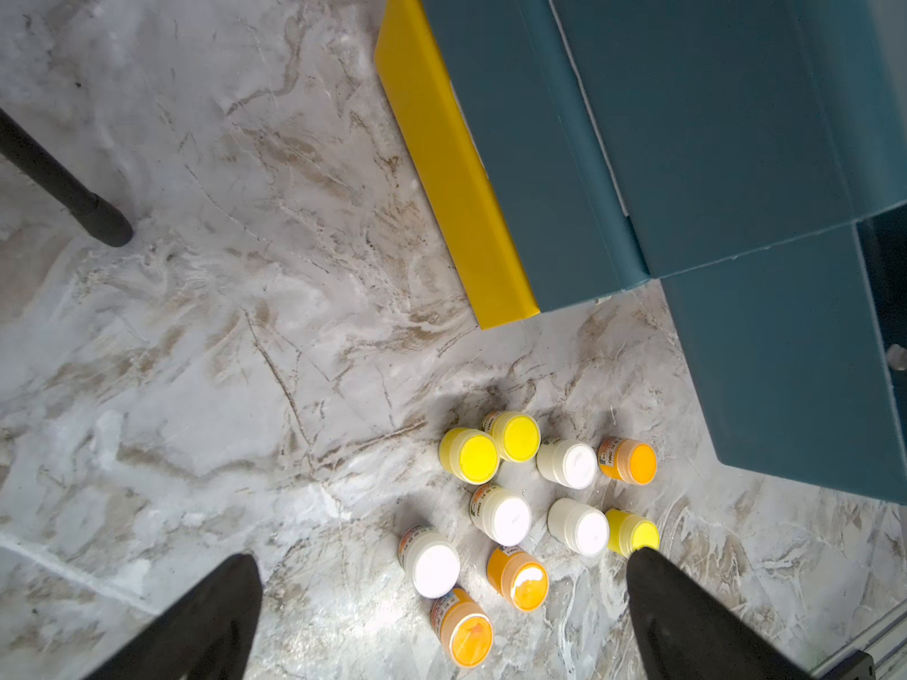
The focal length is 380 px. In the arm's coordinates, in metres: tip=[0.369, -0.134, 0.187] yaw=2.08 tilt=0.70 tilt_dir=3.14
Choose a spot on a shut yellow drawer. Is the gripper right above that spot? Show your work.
Shut yellow drawer: at (453, 176)
Where the gripper would land: (343, 467)
Error right in the image ≈ 0.056 m
Error up in the image ≈ 0.176 m
Image right, in the arm's axes = (cos(yaw), sin(yaw)) = (cos(2.08), sin(2.08)) = (-0.487, 0.873)
Image up, in the arm's axes = (-sin(yaw), cos(yaw)) = (-0.873, -0.487)
Move = error right * image right + error up * image up = 0.056 * (-0.487, 0.873) + 0.176 * (-0.873, -0.487) = (-0.181, -0.037) m
Goal = tip + move = (0.369, -0.134) + (-0.181, -0.037) = (0.188, -0.171) m
Length of the move = sqrt((-0.181)^2 + (-0.037)^2) = 0.185 m
Lined up (within 0.02 m)? 0.185 >= 0.02, so no
